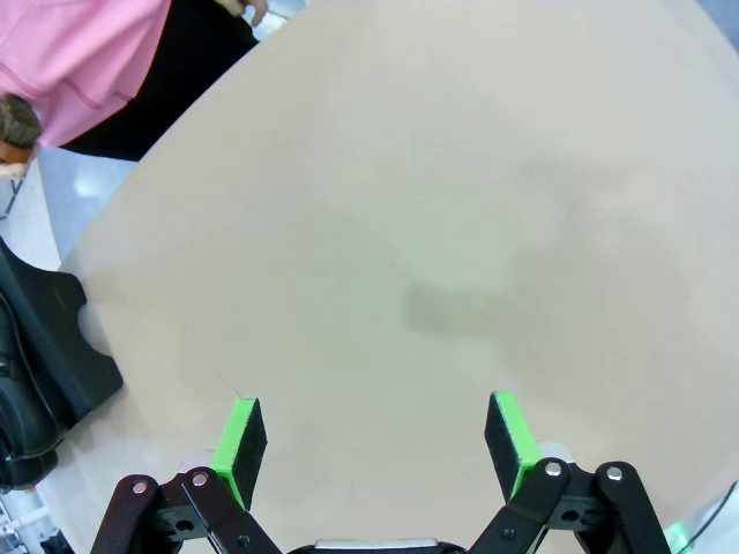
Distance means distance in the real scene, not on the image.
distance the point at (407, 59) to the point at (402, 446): 326 mm
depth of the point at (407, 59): 316 mm
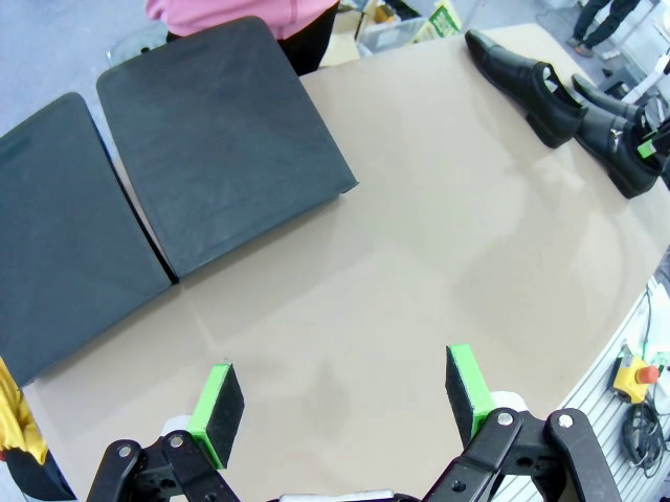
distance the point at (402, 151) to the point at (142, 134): 335 mm
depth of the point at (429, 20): 1612 mm
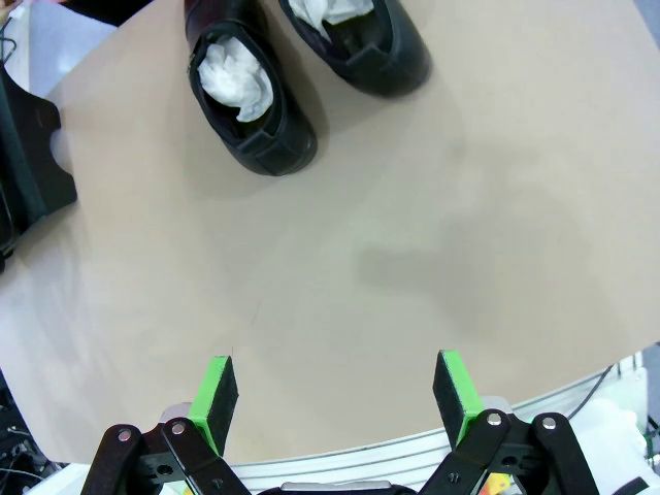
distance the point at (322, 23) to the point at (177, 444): 303 mm
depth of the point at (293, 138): 282 mm
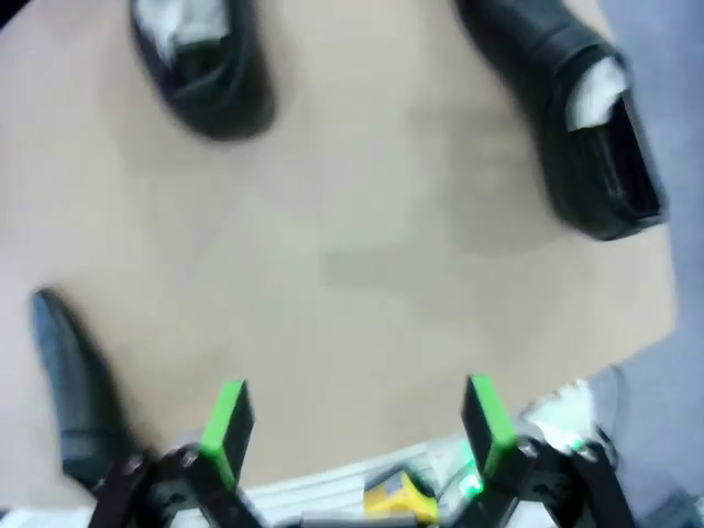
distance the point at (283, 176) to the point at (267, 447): 252 mm
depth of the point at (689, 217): 1124 mm
